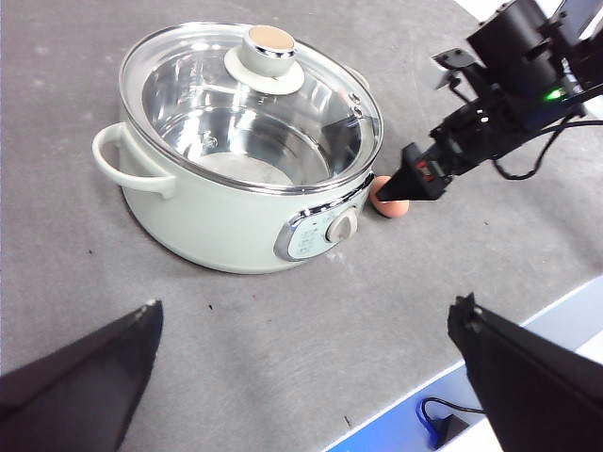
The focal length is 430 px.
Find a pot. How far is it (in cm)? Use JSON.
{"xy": [248, 136], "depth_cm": 51.2}
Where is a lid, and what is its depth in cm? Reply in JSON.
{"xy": [306, 140], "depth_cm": 50.7}
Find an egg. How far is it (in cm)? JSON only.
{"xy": [392, 209], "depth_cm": 52.8}
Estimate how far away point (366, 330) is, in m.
0.435
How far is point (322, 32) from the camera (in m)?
0.812
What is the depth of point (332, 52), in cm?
77.2
